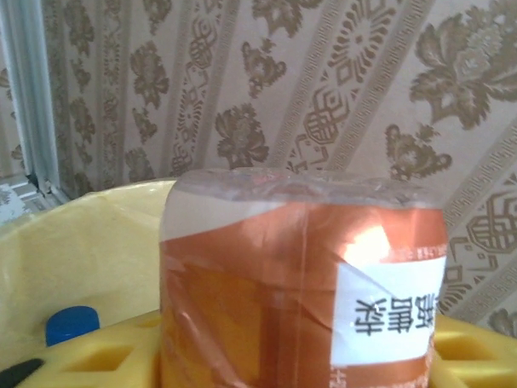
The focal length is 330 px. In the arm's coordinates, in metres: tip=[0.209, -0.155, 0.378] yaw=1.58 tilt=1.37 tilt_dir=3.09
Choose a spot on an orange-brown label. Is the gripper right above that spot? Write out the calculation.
Orange-brown label: pixel (298, 286)
Going straight down, the gripper lands at: (279, 318)
Offset right in the image ≈ -0.008 m (measured in the arm's xy plane; from this camera angle, the point appears right of the landing spot)
Offset up in the image ≈ -0.020 m (measured in the arm's xy plane; from this camera angle, the point appears above the landing spot)
Image right, in the arm's axes = (cos(yaw), sin(yaw)) = (cos(1.58), sin(1.58)) = (-0.009, 1.000)
Image up, in the arm's axes = (-sin(yaw), cos(yaw)) = (-1.000, -0.009)
Move = offset right × image right + offset up × image up = -0.008 × (-0.009, 1.000) + (-0.020) × (-1.000, -0.009) = (0.020, -0.008) m
New position = tip + move = (0.209, -0.155) + (0.020, -0.008) = (0.229, -0.163) m
Length of the move = √(0.020² + (-0.008)²) = 0.022 m
Lined up (within 0.02 m)? 0.022 ≥ 0.02, so no
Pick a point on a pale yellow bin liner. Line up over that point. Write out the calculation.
Pale yellow bin liner: pixel (85, 244)
Going straight down, the gripper lands at: (279, 318)
Offset right in the image ≈ -0.097 m
Offset up in the image ≈ 0.094 m
Image right, in the arm's axes = (cos(yaw), sin(yaw)) = (cos(1.58), sin(1.58)) = (-0.009, 1.000)
Image up, in the arm's axes = (-sin(yaw), cos(yaw)) = (-1.000, -0.009)
Move = offset right × image right + offset up × image up = -0.097 × (-0.009, 1.000) + 0.094 × (-1.000, -0.009) = (-0.093, -0.098) m
New position = tip + move = (0.209, -0.155) + (-0.093, -0.098) = (0.116, -0.253) m
Length of the move = √((-0.093)² + (-0.098)²) = 0.135 m
Already lined up (within 0.02 m)? 0.135 ≥ 0.02, so no
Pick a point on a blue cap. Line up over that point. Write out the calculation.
Blue cap: pixel (71, 323)
Going straight down, the gripper lands at: (279, 318)
Offset right in the image ≈ -0.095 m
Offset up in the image ≈ 0.065 m
Image right, in the arm's axes = (cos(yaw), sin(yaw)) = (cos(1.58), sin(1.58)) = (-0.009, 1.000)
Image up, in the arm's axes = (-sin(yaw), cos(yaw)) = (-1.000, -0.009)
Move = offset right × image right + offset up × image up = -0.095 × (-0.009, 1.000) + 0.065 × (-1.000, -0.009) = (-0.064, -0.096) m
New position = tip + move = (0.209, -0.155) + (-0.064, -0.096) = (0.145, -0.251) m
Length of the move = √((-0.064)² + (-0.096)²) = 0.115 m
Already lined up (within 0.02 m)? 0.115 ≥ 0.02, so no
